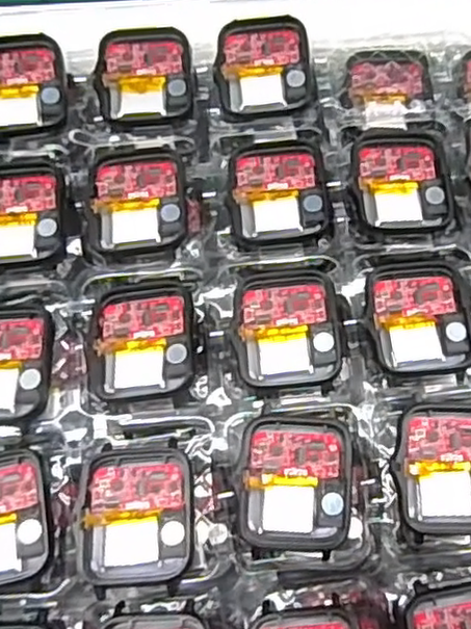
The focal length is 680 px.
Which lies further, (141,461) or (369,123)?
(369,123)

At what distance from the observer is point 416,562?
225mm

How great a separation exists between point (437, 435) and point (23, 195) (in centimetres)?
17.9

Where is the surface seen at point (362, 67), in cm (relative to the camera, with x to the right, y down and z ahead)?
(5.5, -10.6, 28.7)

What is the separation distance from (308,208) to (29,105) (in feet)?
0.40

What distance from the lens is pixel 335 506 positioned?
22.2cm

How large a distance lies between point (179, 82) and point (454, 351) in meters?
0.15

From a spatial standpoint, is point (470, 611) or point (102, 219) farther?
point (102, 219)

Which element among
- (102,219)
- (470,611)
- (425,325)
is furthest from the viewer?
(102,219)

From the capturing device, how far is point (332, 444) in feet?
0.74

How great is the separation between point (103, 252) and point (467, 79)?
0.17 meters

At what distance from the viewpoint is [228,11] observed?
28.8 centimetres

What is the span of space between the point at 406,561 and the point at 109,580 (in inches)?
3.90

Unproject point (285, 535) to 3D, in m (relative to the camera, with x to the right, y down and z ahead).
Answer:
(0.017, 0.074, 0.223)

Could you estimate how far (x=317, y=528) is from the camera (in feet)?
0.73

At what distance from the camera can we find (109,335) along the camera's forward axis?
253mm

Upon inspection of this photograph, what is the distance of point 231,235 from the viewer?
10.35 inches

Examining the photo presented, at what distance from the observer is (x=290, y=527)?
0.22 m

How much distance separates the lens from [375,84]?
287 mm

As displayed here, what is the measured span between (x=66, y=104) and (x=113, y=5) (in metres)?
0.05

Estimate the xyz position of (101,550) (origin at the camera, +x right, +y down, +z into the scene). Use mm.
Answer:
(-43, 78, 227)

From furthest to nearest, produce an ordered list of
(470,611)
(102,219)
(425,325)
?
(102,219), (425,325), (470,611)

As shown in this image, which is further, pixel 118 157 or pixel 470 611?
pixel 118 157
